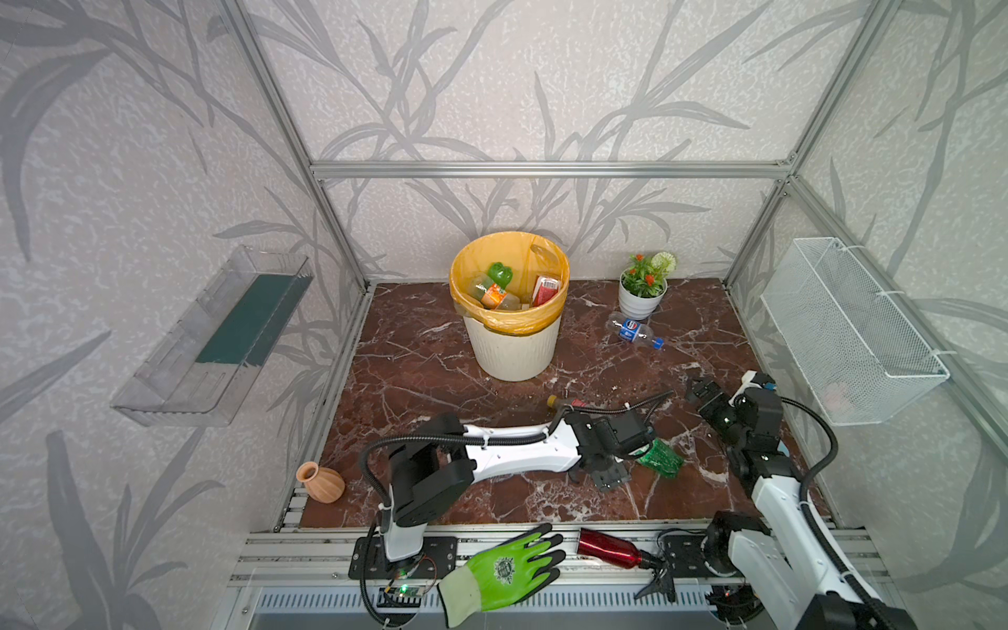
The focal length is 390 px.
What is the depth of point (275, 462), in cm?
86.5
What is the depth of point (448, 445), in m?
0.505
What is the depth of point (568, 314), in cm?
115.1
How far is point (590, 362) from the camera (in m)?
1.045
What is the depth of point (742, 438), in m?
0.675
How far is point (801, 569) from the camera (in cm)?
47.2
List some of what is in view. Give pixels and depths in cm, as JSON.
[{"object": "green work glove", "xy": [521, 563], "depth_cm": 73.1}, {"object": "white ribbed trash bin", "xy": [502, 356], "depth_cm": 90.4}, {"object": "black clamp", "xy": [662, 582], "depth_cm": 71.0}, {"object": "red spray bottle", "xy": [595, 544], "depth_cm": 72.8}, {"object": "potted artificial plant", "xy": [643, 285], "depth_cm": 103.6}]
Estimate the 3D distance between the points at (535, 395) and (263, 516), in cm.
64.3
